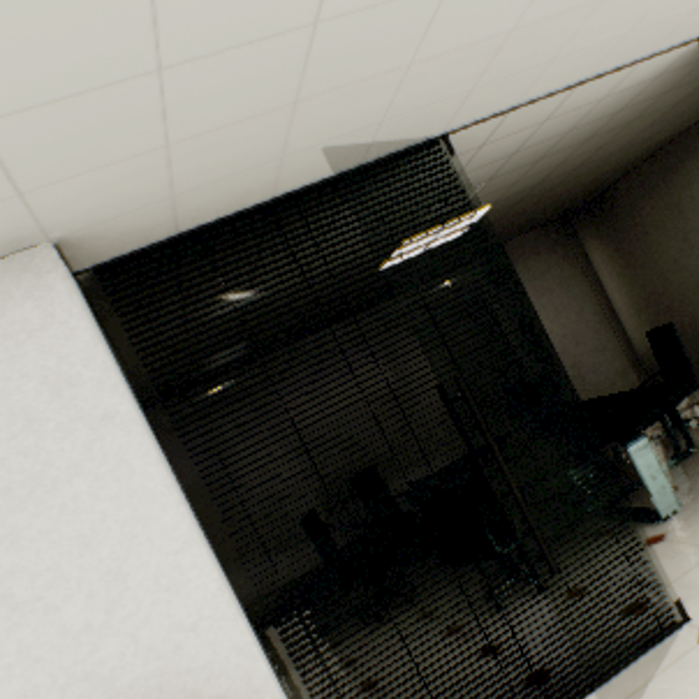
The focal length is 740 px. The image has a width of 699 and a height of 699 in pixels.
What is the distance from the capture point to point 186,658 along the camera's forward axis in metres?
2.92

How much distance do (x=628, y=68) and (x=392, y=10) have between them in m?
2.61

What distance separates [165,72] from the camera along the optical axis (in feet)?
7.49

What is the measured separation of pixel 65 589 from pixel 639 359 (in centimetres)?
946

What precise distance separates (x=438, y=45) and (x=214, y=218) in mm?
1391

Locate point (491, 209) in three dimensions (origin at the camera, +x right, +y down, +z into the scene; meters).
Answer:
(1.42, -1.35, 7.08)

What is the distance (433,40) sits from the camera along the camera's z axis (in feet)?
9.41

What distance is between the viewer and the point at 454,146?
4412 mm

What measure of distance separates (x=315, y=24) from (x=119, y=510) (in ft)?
6.25

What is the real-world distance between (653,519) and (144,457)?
4230mm

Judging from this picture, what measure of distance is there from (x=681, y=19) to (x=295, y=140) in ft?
7.97

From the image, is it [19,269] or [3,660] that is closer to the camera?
[3,660]

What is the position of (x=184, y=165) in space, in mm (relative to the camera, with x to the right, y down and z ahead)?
(-607, -699, 2969)

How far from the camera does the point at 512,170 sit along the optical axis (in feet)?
19.0

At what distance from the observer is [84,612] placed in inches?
114

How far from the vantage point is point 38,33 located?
6.18 feet

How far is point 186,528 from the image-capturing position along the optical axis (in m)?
3.00

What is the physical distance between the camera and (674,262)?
358 inches

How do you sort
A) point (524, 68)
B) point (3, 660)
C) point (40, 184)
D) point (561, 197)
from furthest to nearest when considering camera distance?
point (561, 197) → point (524, 68) → point (3, 660) → point (40, 184)

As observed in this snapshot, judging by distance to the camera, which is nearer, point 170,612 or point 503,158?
point 170,612

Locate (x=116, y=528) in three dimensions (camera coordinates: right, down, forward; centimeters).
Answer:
(-87, 69, 296)

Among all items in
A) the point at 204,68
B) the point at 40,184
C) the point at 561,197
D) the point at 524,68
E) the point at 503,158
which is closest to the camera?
the point at 204,68

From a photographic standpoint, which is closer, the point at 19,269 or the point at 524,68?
the point at 19,269
